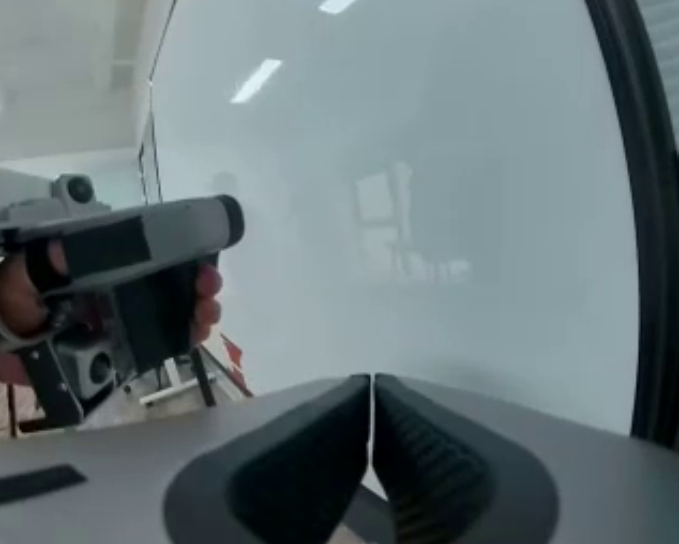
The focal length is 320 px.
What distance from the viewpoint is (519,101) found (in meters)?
0.13

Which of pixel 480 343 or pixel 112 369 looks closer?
pixel 112 369

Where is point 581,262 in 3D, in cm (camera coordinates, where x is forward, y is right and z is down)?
(12.9, 11.3, -0.1)

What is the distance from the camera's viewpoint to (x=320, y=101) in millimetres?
251

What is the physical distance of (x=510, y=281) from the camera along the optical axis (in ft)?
0.53

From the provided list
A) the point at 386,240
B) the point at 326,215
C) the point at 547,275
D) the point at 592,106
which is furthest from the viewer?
the point at 326,215

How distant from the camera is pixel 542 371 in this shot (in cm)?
15.9

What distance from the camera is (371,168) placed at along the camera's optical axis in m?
0.22

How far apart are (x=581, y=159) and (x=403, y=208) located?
0.12m

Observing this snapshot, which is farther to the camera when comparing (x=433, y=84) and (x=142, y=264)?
(x=433, y=84)

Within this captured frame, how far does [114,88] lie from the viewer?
127.71 inches

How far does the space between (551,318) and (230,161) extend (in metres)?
0.43

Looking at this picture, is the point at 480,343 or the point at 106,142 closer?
the point at 480,343

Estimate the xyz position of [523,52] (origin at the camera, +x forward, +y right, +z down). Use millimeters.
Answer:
(119, 89, -104)

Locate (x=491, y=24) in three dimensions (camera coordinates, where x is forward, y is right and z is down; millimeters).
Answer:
(125, 77, -125)

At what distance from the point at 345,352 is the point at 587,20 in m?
0.31

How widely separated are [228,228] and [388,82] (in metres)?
0.14

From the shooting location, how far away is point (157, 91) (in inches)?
32.59

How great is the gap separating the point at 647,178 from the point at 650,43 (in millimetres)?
55

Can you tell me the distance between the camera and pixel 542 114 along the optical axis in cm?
12.3

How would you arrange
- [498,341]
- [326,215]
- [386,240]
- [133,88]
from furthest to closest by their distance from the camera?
[133,88]
[326,215]
[386,240]
[498,341]

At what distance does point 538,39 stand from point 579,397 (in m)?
0.18

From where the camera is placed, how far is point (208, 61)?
44.0 centimetres
